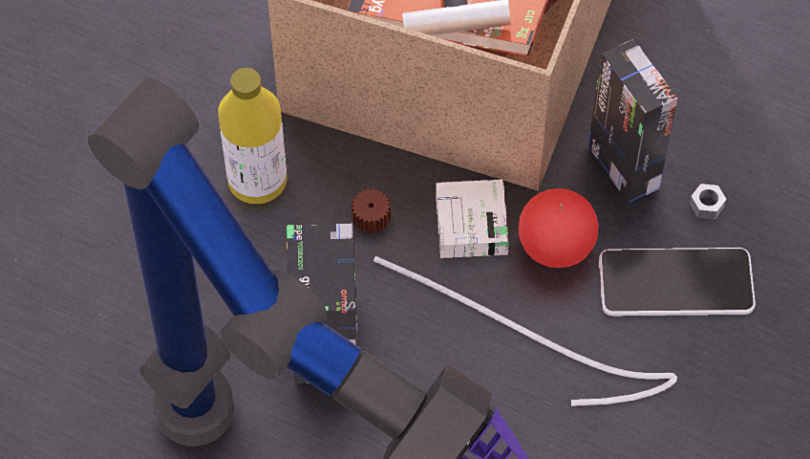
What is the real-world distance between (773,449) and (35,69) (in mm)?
906

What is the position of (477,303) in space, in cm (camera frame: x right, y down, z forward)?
(7.5, 7.7, 219.5)

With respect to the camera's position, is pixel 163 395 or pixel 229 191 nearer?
pixel 163 395

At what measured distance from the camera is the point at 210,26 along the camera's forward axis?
2376 millimetres

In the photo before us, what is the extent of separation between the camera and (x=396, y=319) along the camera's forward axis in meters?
2.191

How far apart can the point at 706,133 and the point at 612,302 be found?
241 mm

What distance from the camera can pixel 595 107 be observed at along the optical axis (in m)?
2.224

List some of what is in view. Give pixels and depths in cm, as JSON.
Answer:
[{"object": "bottle", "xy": [252, 140], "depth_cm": 215.0}, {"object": "gear", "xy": [371, 210], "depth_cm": 222.9}]

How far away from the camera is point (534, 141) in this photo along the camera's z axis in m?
2.188

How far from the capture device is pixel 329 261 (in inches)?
80.50

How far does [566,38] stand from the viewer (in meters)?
2.114

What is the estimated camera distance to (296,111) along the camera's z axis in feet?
7.566

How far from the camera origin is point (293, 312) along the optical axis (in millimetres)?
1696

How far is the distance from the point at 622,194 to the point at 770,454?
0.331 metres

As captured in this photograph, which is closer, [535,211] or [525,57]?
[535,211]

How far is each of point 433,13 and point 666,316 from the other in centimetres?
39.7

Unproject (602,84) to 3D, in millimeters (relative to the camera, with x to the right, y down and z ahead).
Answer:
(204, -149, 2177)

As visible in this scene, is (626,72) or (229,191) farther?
(229,191)
